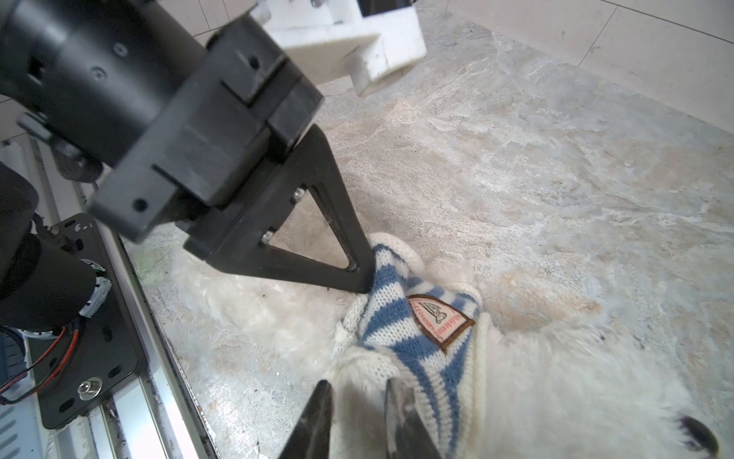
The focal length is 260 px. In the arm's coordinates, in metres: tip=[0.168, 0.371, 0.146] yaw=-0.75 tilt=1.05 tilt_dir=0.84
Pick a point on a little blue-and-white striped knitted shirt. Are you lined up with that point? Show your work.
Little blue-and-white striped knitted shirt: at (432, 354)
Going straight down, the gripper lands at: (351, 397)
Error right in the image ~ 0.040 m
Error up in the image ~ 0.018 m
Image right, in the arm's axes = (cos(yaw), sin(yaw)) = (cos(-0.75), sin(-0.75)) = (0.732, -0.682)
Image up, in the arm's axes = (-sin(yaw), cos(yaw)) = (0.682, 0.732)
Move = error right * image right + error up * image up = 0.040 * (0.732, -0.682) + 0.018 * (0.682, 0.732) = (0.042, -0.014) m
Target = tip + move = (0.168, 0.371) + (0.042, -0.014) = (0.210, 0.357) m
Length of the move = sqrt(0.042**2 + (-0.014)**2) = 0.044 m
Lined up (within 0.02 m)? 0.044 >= 0.02, so no
